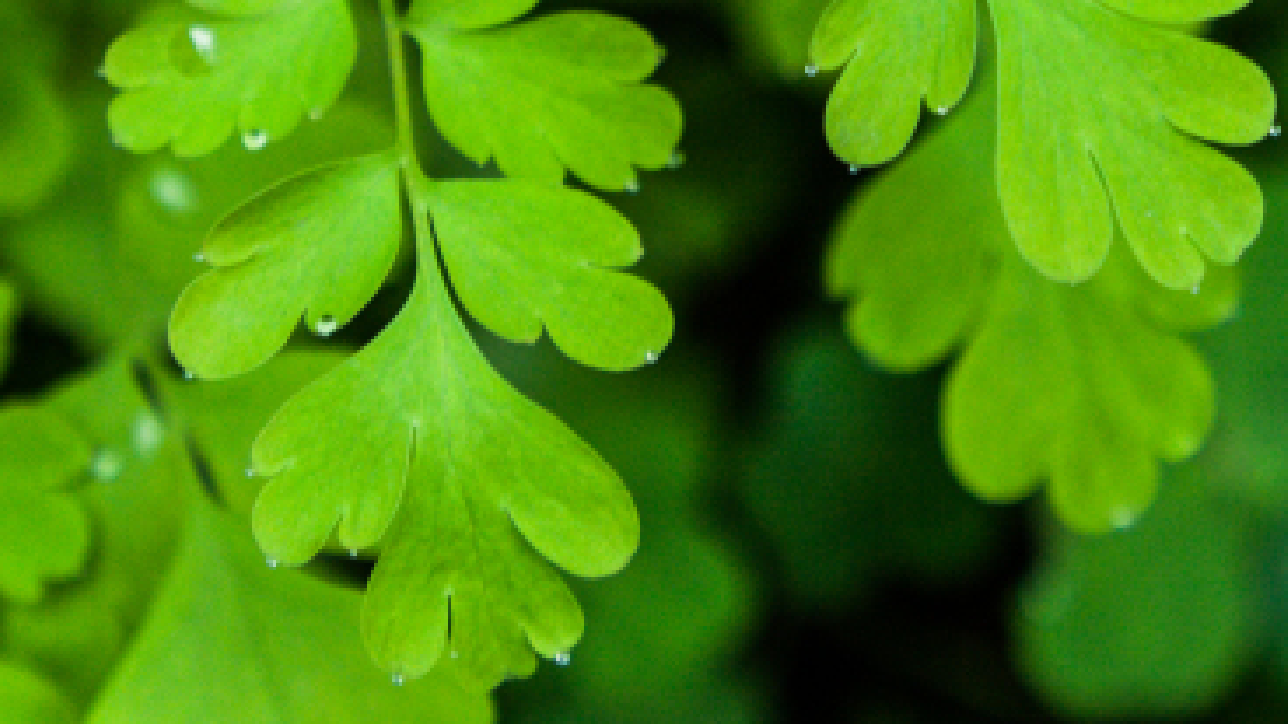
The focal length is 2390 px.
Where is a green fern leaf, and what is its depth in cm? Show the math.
Pixel: (453, 473)
Endpoints: (425, 669), (523, 190)
Size in the image = √((523 - 425)² + (669 - 190)²) = 489 px
True size ≈ 1.9 cm
Depth = focal length · true size / size in the image = 2390 · 1.9 / 489 = 9.3 cm
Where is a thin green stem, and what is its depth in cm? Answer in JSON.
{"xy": [390, 19], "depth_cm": 9.6}
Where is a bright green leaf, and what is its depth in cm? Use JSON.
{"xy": [1065, 64], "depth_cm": 9.2}
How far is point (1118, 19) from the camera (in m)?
0.09
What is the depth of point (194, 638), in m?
0.10
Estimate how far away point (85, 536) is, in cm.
10.7
